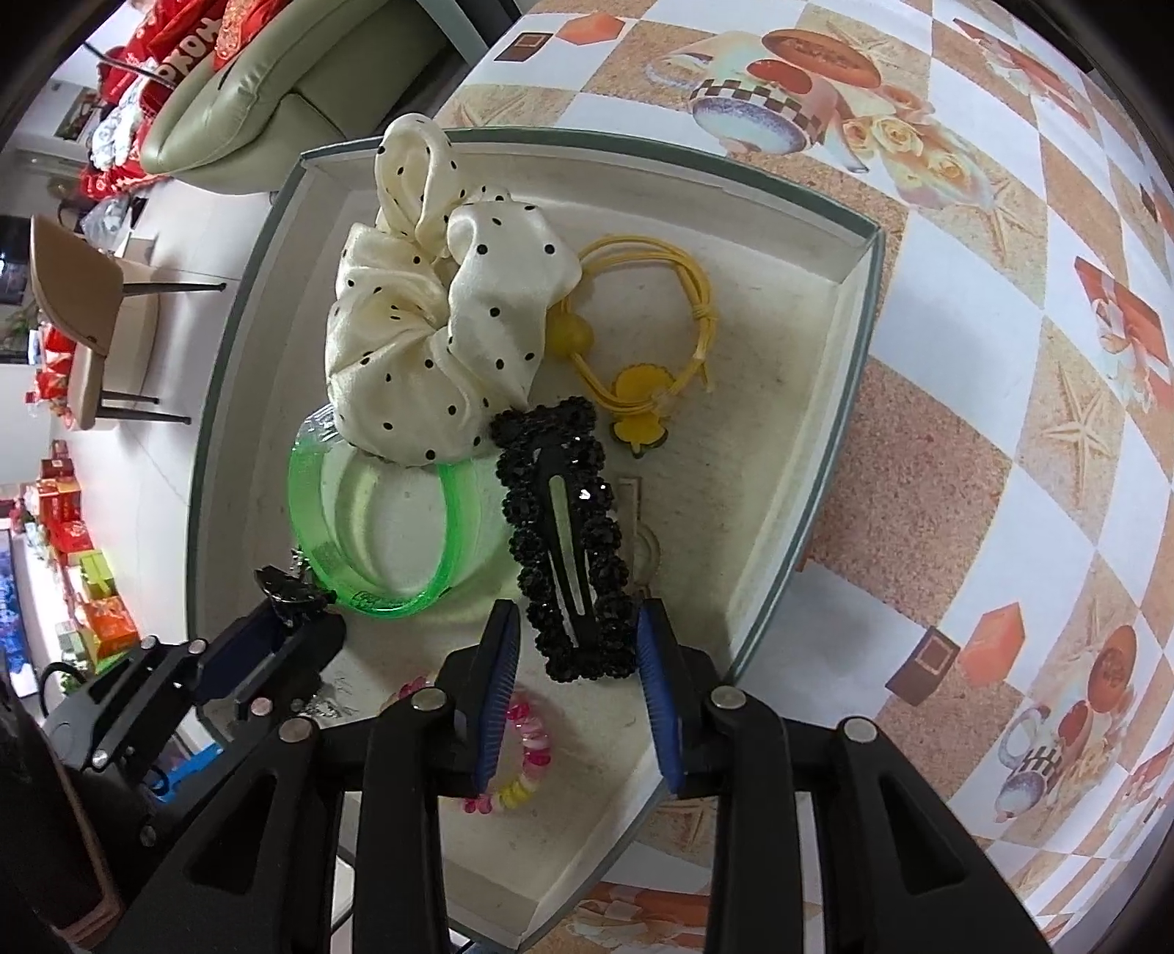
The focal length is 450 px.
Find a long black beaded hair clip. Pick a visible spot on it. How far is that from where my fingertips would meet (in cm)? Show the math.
Where the fingertips would meet: at (579, 626), depth ~ 12.9 cm
Long black beaded hair clip: at (544, 445), depth ~ 11.1 cm
Forward = object depth - fingertip depth = 11.1 - 12.9 = -1.8 cm
Right of the fingertips ~ -0.9 cm
Down from the fingertips ~ -5.0 cm
Distance = sqrt(forward**2 + right**2 + down**2) = sqrt((-1.8)**2 + (-0.9)**2 + (-5.0)**2) = 5.4 cm
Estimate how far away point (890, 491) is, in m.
0.110
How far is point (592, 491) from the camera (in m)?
0.112
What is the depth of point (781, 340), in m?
0.113
